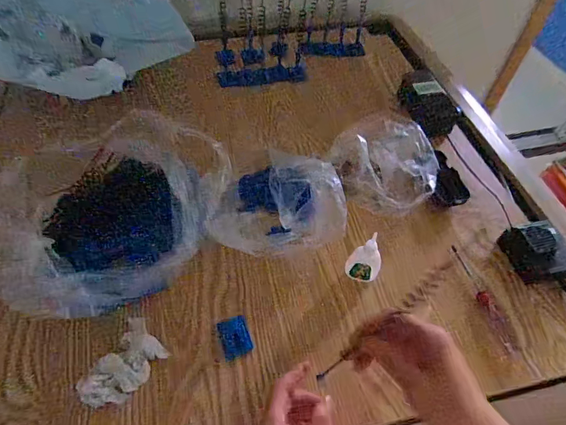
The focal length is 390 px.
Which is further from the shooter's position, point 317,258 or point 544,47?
point 544,47

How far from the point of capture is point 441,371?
1.048 ft

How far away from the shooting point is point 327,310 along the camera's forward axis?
503 mm

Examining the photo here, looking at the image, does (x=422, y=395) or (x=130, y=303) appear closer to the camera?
(x=422, y=395)

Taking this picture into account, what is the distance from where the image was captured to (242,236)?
548 millimetres

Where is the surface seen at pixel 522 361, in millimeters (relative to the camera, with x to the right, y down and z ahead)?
(285, 177, 470)

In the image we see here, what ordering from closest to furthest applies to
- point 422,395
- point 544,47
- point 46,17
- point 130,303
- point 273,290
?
point 422,395
point 130,303
point 273,290
point 46,17
point 544,47

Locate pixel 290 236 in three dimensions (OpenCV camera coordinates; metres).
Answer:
(0.010, 0.033, 0.542)

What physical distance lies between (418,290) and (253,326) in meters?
0.224

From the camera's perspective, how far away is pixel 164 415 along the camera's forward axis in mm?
414

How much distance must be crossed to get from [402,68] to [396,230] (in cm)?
46.0

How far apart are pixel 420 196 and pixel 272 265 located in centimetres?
24.6

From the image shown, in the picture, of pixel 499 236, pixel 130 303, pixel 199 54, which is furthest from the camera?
pixel 199 54

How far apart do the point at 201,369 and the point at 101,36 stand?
645 mm

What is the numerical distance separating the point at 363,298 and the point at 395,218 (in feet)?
0.444

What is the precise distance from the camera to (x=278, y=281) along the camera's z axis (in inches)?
20.30

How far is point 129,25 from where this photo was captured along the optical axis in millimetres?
777

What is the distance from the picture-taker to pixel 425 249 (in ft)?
1.822

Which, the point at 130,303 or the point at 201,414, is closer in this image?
the point at 201,414

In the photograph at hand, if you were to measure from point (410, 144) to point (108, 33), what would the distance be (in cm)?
60.2

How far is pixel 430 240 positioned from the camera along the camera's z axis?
22.15 inches

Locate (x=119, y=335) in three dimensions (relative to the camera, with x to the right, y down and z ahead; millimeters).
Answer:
(-185, 139, 443)

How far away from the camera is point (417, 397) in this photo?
0.323 meters
